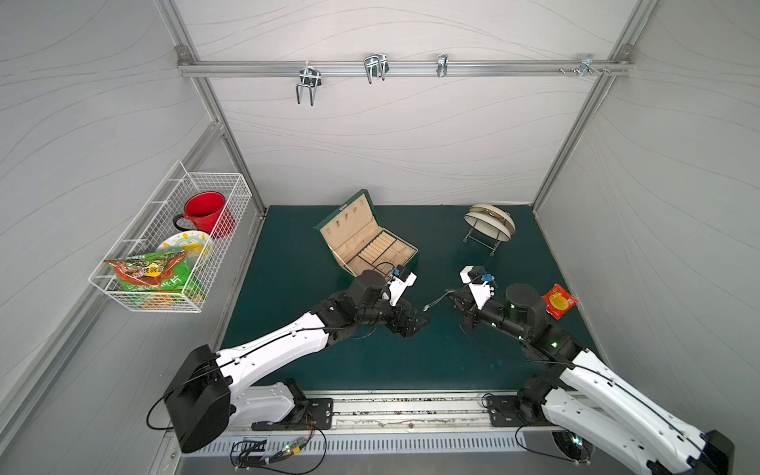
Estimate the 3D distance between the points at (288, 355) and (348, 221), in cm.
55.0
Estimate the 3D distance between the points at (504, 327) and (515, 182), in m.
0.74
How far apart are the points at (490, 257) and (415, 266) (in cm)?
28.5
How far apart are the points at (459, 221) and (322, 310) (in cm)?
68.1
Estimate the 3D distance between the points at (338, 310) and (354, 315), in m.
0.04
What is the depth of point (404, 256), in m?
1.01
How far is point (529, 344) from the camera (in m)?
0.56
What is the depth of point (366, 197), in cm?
102.8
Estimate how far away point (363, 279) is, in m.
0.59
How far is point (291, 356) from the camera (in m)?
0.50
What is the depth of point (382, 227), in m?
1.09
